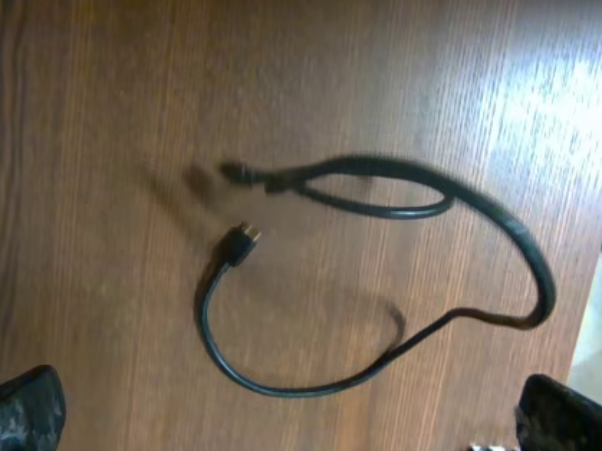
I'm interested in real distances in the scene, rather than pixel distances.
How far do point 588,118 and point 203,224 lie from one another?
0.260 m

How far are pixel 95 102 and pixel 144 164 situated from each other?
0.046m

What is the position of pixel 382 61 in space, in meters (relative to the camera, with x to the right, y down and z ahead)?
(0.050, -0.101, 0.288)

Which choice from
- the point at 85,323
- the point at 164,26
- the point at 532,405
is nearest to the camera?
the point at 532,405

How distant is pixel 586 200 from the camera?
1.035 ft

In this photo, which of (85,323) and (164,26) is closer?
(164,26)

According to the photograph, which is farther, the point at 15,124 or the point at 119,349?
the point at 119,349

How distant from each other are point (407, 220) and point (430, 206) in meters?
0.018

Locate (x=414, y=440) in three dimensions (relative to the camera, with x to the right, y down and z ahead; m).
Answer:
(0.082, 0.155, 0.334)

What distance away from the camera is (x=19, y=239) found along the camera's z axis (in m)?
0.287

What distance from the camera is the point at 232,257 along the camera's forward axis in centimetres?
29.8

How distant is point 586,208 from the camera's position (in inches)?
12.45

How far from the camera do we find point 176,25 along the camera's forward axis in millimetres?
275

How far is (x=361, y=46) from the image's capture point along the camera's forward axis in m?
0.286

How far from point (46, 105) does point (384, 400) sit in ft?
0.954

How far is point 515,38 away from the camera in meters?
0.293

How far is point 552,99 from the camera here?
30.2cm

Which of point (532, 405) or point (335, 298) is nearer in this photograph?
point (532, 405)

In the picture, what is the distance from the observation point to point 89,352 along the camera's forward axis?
0.992 ft

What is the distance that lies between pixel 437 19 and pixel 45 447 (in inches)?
11.55

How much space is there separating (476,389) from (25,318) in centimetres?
31.0

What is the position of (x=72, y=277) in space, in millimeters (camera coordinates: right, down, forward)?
(-145, 33, 293)

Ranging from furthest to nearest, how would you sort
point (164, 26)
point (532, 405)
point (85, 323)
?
point (85, 323)
point (164, 26)
point (532, 405)
